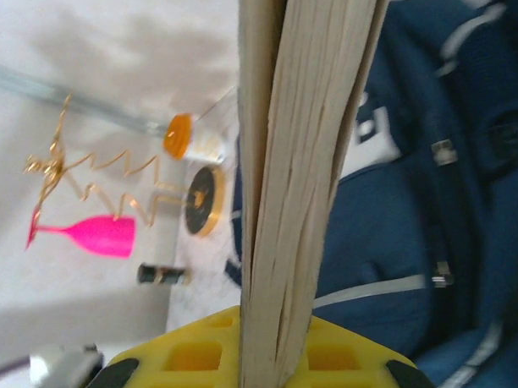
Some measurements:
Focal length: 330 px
Depth of the book at (305, 160) from the viewer? I need it in mm. No need to be exact.
=> 50 mm
Along the optical axis, what's the offset from the surface at (206, 334) to the surface at (72, 359)? I need it in mm. No need to be exact.
=> 146 mm
Which one's nearer, the surface at (64, 174) or the surface at (133, 33)?
=> the surface at (133, 33)
Determine whether the surface at (121, 368) or the surface at (182, 89) is closer to the camera.
=> the surface at (121, 368)
Camera-to-surface at (59, 285) range? I need it in mm. No need to be exact.
=> 731 mm
What distance is there between the book at (305, 160) and the surface at (182, 89)? I need it in mm. No need to be exact.
=> 776 mm
what is distance between the surface at (72, 359) and the surface at (64, 174)
I need it in mm. No need to be exact.
=> 681 mm
